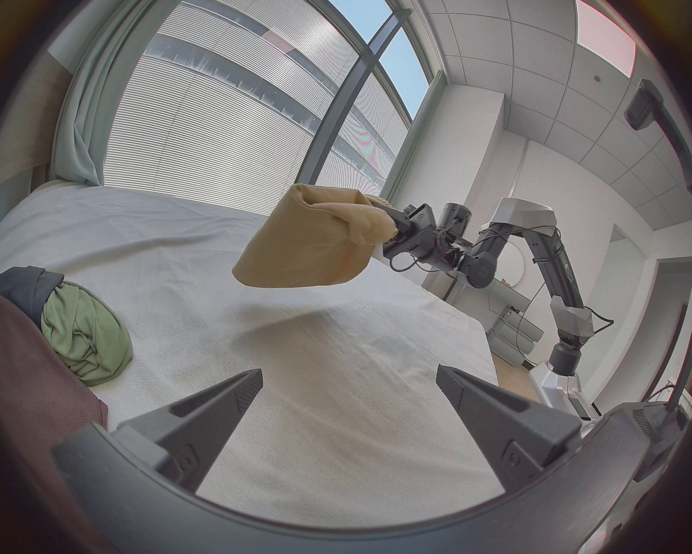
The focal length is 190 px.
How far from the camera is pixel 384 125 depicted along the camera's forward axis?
1.527 metres

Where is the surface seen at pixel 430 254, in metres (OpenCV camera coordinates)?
(0.152, -0.042, 0.318)

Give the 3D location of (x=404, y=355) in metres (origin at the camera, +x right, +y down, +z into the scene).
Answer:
(0.128, 0.167, 0.378)

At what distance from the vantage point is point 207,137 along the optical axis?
0.713m

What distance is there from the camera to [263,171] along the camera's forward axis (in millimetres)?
1110

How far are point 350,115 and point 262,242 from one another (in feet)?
5.395

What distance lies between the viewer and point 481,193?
6.949 feet

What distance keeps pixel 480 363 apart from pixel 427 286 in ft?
6.226

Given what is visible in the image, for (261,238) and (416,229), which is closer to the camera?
(261,238)

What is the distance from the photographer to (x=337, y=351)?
0.309m

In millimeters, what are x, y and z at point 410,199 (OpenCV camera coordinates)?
(735, -882, 1961)

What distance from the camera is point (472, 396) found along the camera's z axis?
0.201 ft

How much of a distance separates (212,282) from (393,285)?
2.349 feet

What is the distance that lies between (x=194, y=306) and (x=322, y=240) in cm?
22.6

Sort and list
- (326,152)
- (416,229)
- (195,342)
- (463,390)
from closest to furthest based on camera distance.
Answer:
(463,390), (195,342), (416,229), (326,152)

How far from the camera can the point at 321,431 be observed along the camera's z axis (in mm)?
171

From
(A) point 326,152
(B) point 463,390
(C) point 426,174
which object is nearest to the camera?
(B) point 463,390

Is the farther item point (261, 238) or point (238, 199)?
point (238, 199)

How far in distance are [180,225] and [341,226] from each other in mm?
556

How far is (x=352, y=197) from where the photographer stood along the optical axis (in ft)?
0.741

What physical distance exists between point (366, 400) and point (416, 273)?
76.57 inches

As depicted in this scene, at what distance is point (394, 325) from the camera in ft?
1.573

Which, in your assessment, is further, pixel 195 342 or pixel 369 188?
pixel 369 188
